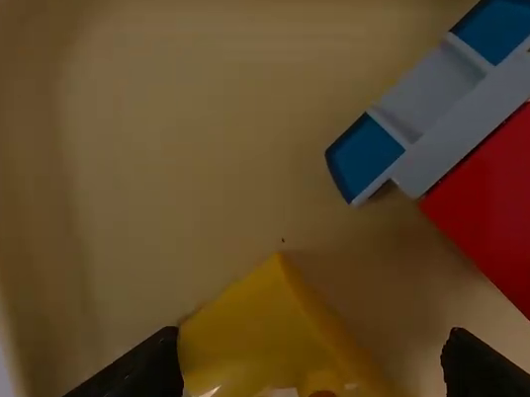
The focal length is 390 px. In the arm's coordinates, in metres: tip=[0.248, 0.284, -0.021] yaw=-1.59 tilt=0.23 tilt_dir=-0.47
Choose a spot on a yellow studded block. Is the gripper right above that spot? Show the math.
Yellow studded block: pixel (272, 349)
Spot straight below the gripper: (313, 349)
Offset right in the picture ≈ -0.010 m
Offset up in the picture ≈ 0.008 m
Picture right, in the arm's axes = (cos(yaw), sin(yaw)) = (cos(-1.59), sin(-1.59)) = (-0.019, -1.000)
Picture up, in the arm's axes = (-sin(yaw), cos(yaw)) = (1.000, -0.019)
Move = offset right · picture right + offset up · picture up = -0.010 · (-0.019, -1.000) + 0.008 · (1.000, -0.019) = (0.008, 0.010) m
New position = tip + move = (0.248, 0.284) + (0.008, 0.010) = (0.256, 0.294) m
Length of the move = √(0.008² + 0.010²) = 0.013 m
Lined up (within 0.02 m)? 0.013 < 0.02, so yes
